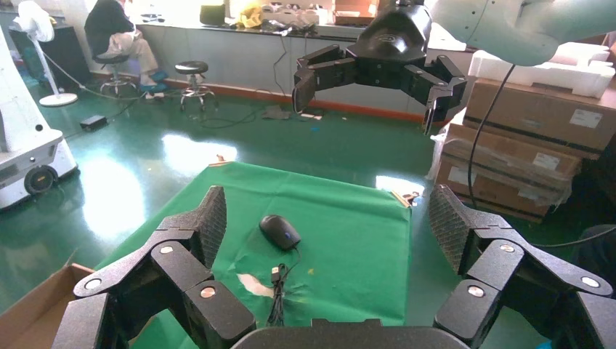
**What's the camera depth reading for the black mouse?
A: 1422 mm
B: 663 mm
C: 309 mm**
B

**will need to grip the black mouse, how wide is it
A: 56 mm
B: 118 mm
C: 27 mm
D: 13 mm**
A

